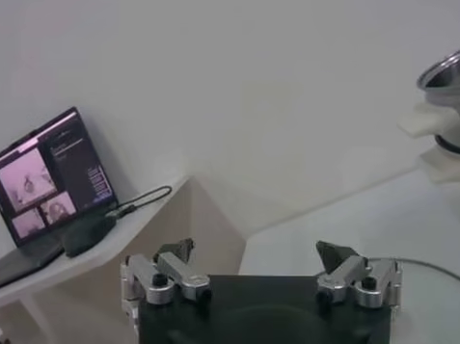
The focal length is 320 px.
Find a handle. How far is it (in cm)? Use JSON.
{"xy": [431, 119], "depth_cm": 32.3}
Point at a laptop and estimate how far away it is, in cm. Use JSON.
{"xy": [45, 176], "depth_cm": 77.0}
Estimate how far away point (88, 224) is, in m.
0.523
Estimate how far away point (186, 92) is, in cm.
68.6
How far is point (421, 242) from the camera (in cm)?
45.8
